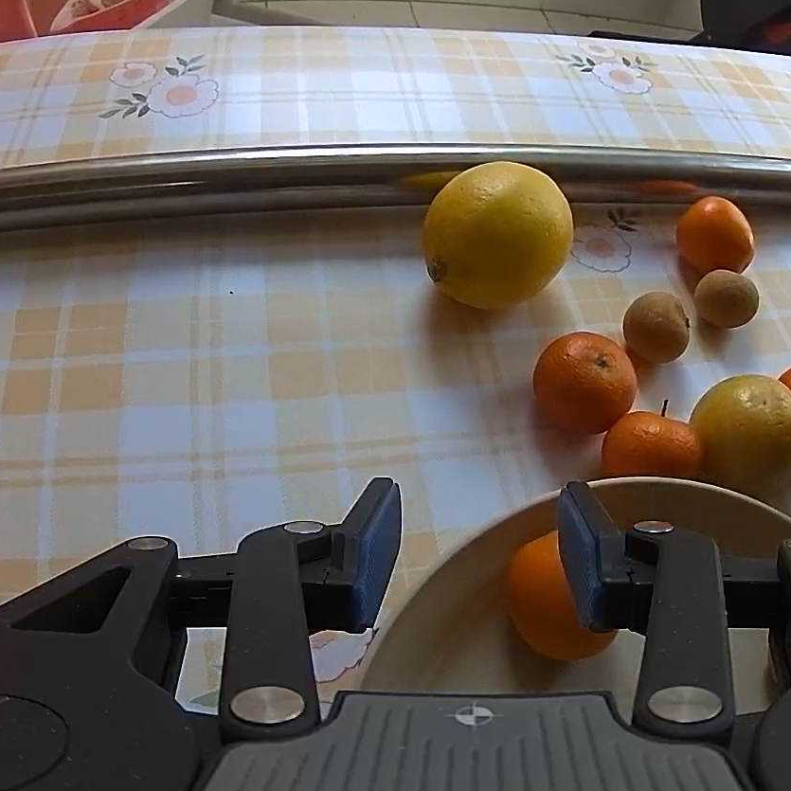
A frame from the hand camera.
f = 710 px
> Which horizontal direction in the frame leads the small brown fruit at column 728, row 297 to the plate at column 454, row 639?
Left
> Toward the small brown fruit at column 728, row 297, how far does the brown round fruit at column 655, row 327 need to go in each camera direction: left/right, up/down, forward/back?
3.9 cm to the right, 1.3 cm up, 2.0 cm forward
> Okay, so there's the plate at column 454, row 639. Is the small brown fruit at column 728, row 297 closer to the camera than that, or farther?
Farther
